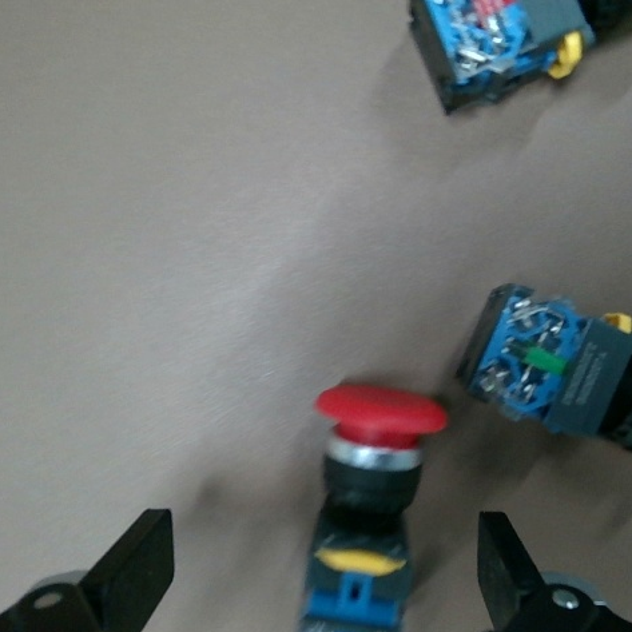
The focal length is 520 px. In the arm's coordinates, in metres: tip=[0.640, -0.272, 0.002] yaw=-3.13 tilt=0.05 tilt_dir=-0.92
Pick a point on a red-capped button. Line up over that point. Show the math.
Red-capped button: pixel (384, 417)
Spot straight below the gripper: (327, 522)
Gap right in the picture ~ 0.018 m
Gap up in the picture ~ 0.037 m
Picture right, in the arm's axes = (cos(yaw), sin(yaw)) = (cos(-3.13), sin(-3.13)) = (-1.000, -0.012)
Picture up, in the arm's axes = (-sin(yaw), cos(yaw)) = (0.012, -1.000)
Move = gap right * picture right + gap up * picture up = 0.018 * (-1.000, -0.012) + 0.037 * (0.012, -1.000) = (-0.018, -0.037) m
Goal = tip + move = (0.640, -0.272) + (-0.018, -0.037) = (0.622, -0.309) m
Length of the move = sqrt((-0.018)**2 + (-0.037)**2) = 0.041 m
Already lined up (within 0.02 m)? 0.041 >= 0.02, so no
